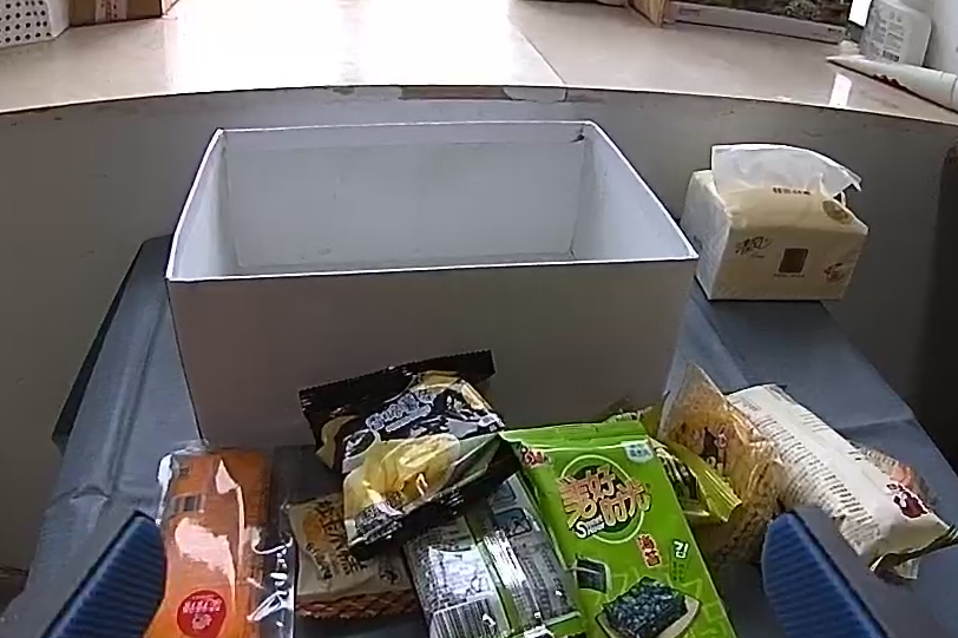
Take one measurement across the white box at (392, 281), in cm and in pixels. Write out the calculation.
Real size ~ 27.8 cm
Endpoints: (169, 291), (691, 269)
Apparent size = sqrt((691 - 169)**2 + (291 - 269)**2) = 522 px
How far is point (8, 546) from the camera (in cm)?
82.5
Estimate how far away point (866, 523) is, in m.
0.293
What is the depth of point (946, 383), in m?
0.916
